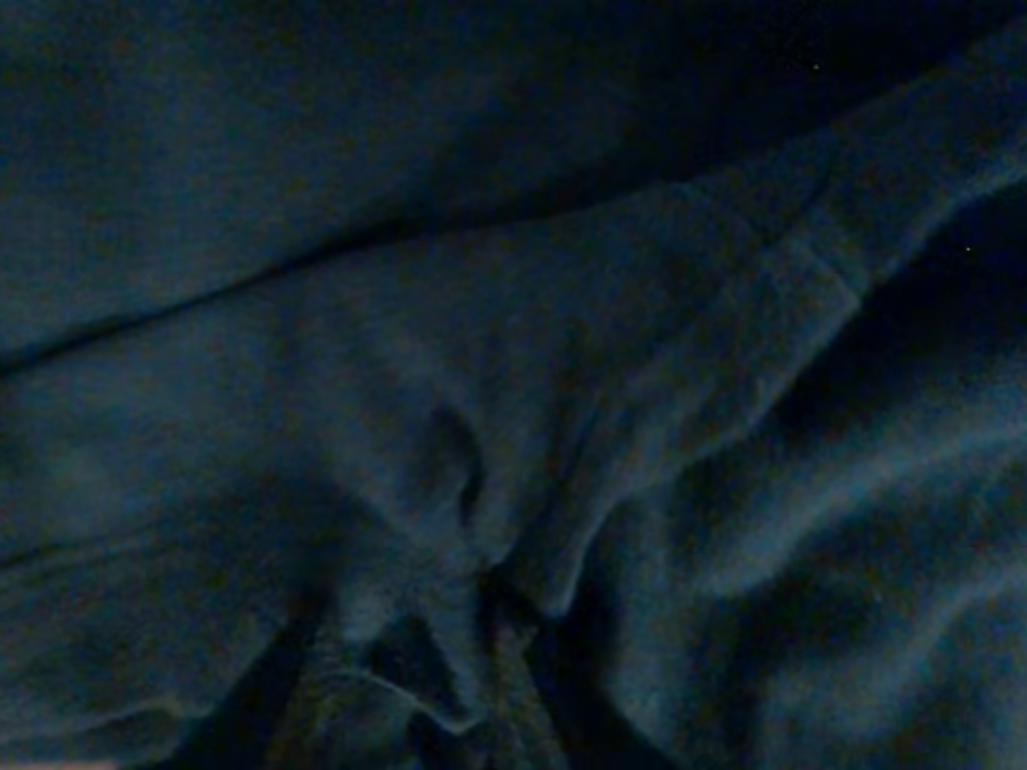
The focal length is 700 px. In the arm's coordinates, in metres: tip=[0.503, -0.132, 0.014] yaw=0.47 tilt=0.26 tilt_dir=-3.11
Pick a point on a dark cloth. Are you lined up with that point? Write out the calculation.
Dark cloth: at (388, 306)
Where the gripper would land: (429, 593)
Gap right in the image ≈ -0.008 m
Gap up in the image ≈ 0.042 m
Image right, in the arm's axes = (cos(yaw), sin(yaw)) = (cos(0.47), sin(0.47)) = (0.892, 0.453)
Image up, in the arm's axes = (-sin(yaw), cos(yaw)) = (-0.453, 0.892)
Move = gap right × image right + gap up × image up = -0.008 × (0.892, 0.453) + 0.042 × (-0.453, 0.892) = (-0.026, 0.034) m
New position = tip + move = (0.503, -0.132) + (-0.026, 0.034) = (0.477, -0.098) m
Length of the move = √((-0.026)² + 0.034²) = 0.043 m
Lined up (within 0.02 m)? 0.043 ≥ 0.02, so no
